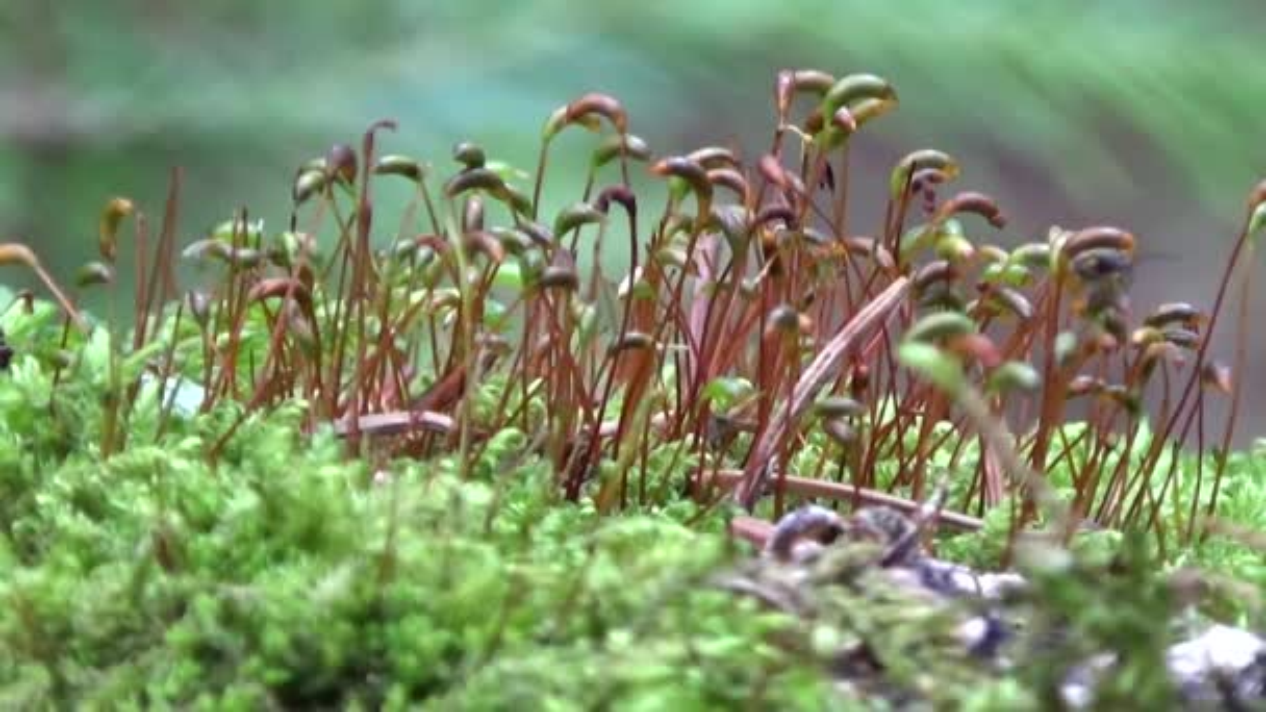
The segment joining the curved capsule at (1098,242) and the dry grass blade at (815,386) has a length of 1.2 centimeters.
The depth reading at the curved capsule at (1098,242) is 9.8 centimeters.
